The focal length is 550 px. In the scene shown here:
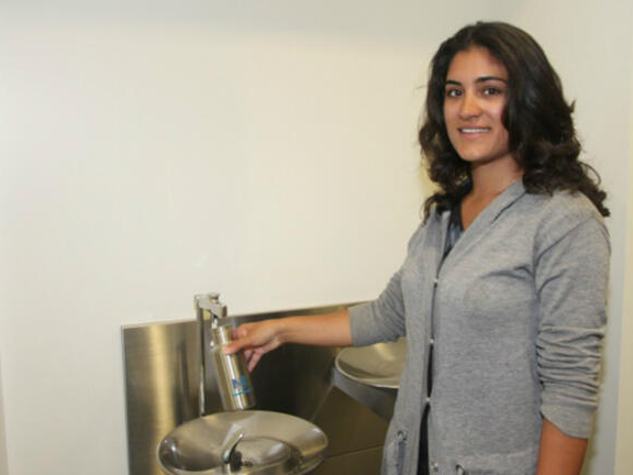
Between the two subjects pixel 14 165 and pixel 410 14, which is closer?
pixel 14 165

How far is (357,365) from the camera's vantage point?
160cm

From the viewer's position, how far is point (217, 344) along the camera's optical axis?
122 cm

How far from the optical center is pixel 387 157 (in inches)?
66.8

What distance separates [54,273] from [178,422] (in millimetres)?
509

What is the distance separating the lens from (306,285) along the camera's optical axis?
164 centimetres

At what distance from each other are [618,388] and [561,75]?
85cm

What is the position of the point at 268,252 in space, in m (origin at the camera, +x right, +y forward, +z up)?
(-0.14, 1.59, -0.04)

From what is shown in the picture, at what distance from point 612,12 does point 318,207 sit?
909mm

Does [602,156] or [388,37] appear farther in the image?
[388,37]

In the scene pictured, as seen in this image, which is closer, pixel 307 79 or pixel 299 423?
pixel 299 423

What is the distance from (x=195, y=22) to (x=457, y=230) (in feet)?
2.98

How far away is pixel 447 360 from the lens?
36.9 inches

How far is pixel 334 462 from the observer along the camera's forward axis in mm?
1675

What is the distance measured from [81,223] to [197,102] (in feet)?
1.42

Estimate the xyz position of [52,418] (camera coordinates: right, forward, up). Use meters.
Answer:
(-0.67, 1.43, -0.46)

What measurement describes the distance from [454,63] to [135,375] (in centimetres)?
109

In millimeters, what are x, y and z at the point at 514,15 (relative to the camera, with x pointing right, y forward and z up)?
(619, 1714, 690)

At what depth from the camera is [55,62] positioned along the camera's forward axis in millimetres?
1375

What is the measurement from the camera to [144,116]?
145cm

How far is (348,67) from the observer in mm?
1629
